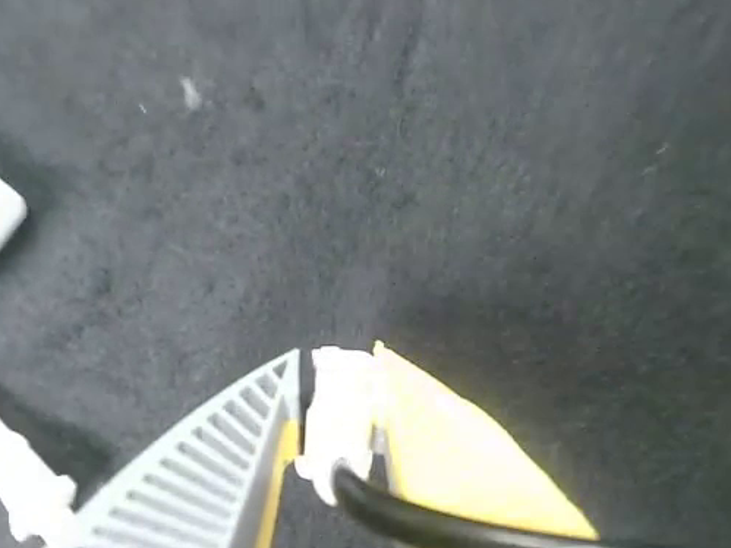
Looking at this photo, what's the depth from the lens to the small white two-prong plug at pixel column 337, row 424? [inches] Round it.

Maybe 5 in.

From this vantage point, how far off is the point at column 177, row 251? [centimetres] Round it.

Approximately 17 cm.

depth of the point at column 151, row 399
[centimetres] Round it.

17 cm from the camera.

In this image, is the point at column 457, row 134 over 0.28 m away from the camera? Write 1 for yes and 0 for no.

0

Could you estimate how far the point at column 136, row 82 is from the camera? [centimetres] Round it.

Somewhere near 16 cm.

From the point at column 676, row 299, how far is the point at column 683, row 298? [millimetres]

It's about 2 mm.

